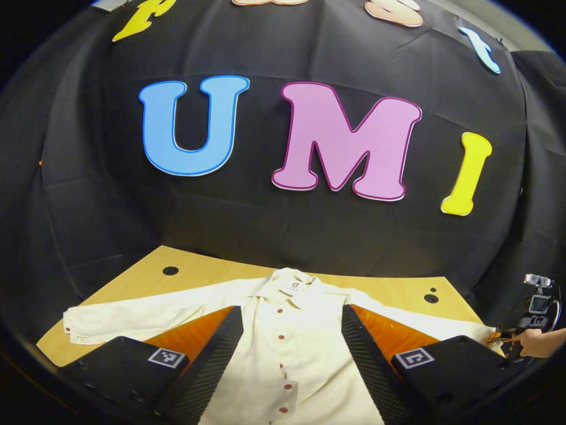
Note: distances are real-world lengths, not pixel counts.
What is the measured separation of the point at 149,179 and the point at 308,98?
53.9cm

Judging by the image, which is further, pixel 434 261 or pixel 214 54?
pixel 434 261

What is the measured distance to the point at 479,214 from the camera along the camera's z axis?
19.25 inches

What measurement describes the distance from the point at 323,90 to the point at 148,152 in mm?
520

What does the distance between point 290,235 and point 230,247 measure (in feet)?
0.708

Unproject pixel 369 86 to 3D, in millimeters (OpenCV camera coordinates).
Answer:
(199, -336, 396)

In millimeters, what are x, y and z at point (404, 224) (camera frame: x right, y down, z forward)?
(344, 39, 547)

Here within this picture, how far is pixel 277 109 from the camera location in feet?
1.491

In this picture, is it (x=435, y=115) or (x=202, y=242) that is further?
(x=202, y=242)

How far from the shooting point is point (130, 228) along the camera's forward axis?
69.4cm

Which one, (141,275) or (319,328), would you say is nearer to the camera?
(319,328)

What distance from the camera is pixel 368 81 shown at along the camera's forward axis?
0.392 meters

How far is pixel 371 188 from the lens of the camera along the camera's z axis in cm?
50.9

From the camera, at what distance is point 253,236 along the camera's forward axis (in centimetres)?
65.1

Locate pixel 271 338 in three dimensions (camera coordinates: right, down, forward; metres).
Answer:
(-0.030, 0.318, 0.408)

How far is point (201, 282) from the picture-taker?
61.0 centimetres

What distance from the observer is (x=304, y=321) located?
0.475 metres

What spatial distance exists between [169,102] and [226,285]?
62.1 cm

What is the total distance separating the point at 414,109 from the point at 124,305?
3.058 feet

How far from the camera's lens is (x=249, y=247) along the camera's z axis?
2.218ft

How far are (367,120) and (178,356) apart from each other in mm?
541
